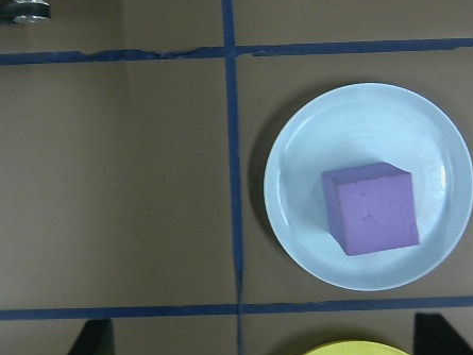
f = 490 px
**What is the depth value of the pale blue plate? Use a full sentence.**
The scene depth at the pale blue plate is 45.2 centimetres.

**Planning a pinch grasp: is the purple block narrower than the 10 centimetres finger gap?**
Yes.

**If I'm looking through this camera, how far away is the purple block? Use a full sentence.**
Seen from the camera, the purple block lies at a depth of 40.3 centimetres.

